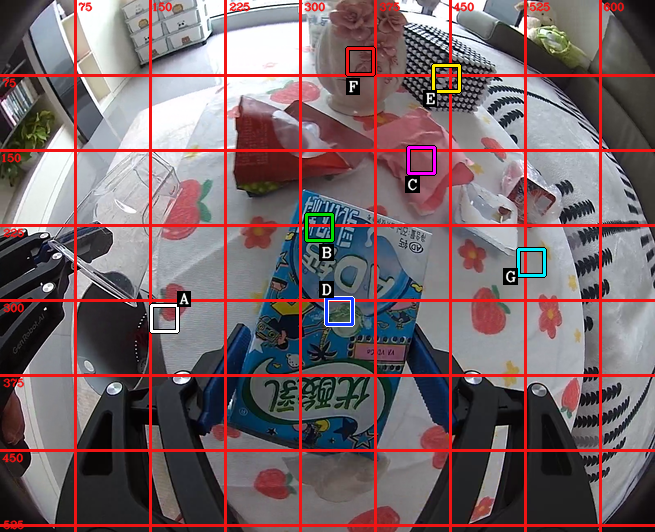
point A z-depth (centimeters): 19
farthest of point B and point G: point G
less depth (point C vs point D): point D
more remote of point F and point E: point E
